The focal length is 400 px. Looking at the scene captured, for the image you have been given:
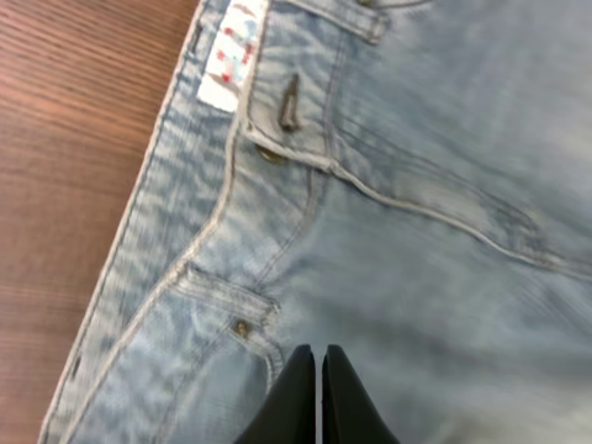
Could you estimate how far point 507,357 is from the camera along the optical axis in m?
0.25

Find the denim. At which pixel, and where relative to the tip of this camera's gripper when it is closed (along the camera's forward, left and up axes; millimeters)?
[458,185], offset (128, -87, 55)

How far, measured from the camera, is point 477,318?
24.1 cm

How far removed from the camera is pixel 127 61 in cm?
17.0

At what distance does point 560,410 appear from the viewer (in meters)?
0.28

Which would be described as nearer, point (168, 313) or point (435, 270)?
point (168, 313)

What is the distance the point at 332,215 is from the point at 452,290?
0.09 meters

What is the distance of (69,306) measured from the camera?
179 millimetres

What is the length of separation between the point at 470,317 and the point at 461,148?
10.3 centimetres

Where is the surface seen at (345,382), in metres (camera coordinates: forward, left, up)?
(0.073, -0.009, -0.029)

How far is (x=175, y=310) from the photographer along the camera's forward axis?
19.0cm

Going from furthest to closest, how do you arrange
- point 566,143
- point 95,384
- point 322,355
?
point 566,143, point 322,355, point 95,384

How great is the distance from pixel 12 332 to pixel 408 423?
21.4 centimetres

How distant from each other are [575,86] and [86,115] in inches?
10.50

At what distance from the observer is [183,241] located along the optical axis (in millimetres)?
187

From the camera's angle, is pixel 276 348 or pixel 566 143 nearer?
pixel 276 348

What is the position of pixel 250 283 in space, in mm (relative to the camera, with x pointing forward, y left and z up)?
(199, 22, -30)

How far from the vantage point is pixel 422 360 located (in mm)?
237
